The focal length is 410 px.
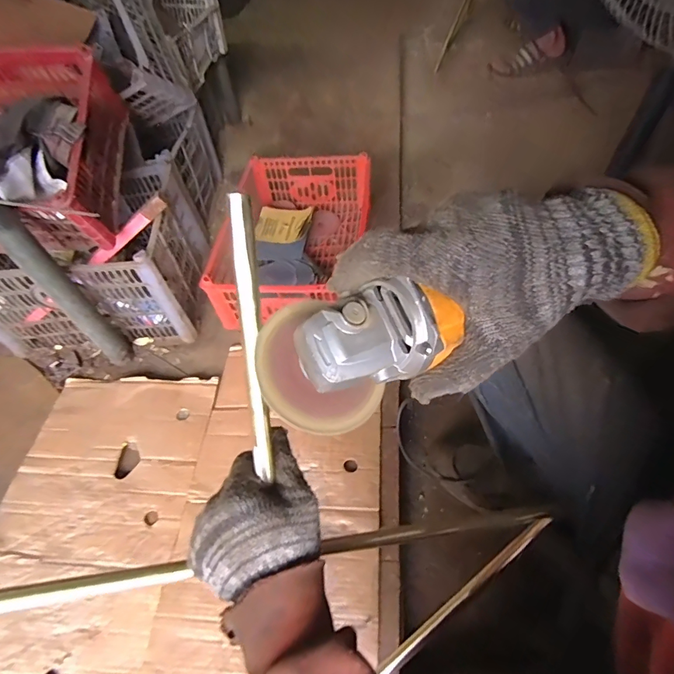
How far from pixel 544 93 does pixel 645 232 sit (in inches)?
58.78

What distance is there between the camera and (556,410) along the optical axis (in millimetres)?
466

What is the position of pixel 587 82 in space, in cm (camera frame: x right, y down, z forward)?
(79.1, -80.4, 130.9)

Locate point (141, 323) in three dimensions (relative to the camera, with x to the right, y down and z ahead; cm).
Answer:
(-41.0, -2.8, 86.6)

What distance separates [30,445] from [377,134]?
114.2 cm

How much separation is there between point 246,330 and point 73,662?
63.5cm

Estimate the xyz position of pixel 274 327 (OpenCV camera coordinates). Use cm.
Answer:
(-4.5, -0.7, 29.5)

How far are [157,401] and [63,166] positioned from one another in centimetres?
43.8

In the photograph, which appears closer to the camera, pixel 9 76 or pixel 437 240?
pixel 437 240

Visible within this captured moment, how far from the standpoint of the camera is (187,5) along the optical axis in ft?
3.492

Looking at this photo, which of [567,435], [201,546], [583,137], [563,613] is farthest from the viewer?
[583,137]

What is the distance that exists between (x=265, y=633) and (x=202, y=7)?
133.3 centimetres

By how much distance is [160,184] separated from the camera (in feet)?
2.994

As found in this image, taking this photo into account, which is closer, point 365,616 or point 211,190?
point 365,616

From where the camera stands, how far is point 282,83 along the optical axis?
4.902ft

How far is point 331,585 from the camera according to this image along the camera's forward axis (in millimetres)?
617

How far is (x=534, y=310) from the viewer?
24.0 cm

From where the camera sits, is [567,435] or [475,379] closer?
[475,379]

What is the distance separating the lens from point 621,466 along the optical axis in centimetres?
43.6

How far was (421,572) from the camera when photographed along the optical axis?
0.638 meters

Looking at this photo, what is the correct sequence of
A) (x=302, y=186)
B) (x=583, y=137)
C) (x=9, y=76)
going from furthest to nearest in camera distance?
(x=583, y=137)
(x=302, y=186)
(x=9, y=76)

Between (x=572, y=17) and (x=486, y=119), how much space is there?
405 mm

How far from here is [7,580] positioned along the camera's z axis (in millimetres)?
645
